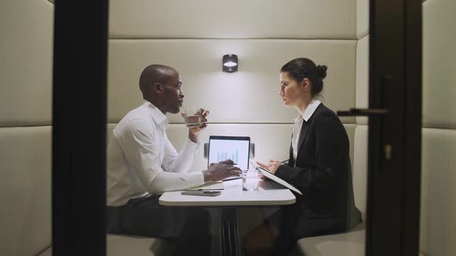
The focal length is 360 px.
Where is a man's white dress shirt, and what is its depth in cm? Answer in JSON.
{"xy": [147, 158], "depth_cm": 161.1}
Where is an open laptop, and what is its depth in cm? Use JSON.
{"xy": [229, 150], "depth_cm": 203.7}
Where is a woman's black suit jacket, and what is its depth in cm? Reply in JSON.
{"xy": [321, 179], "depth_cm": 175.2}
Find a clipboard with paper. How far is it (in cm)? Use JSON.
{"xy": [275, 178], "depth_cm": 158.9}
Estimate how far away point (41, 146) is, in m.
1.475
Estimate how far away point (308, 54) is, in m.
2.050
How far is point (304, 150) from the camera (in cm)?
182.9
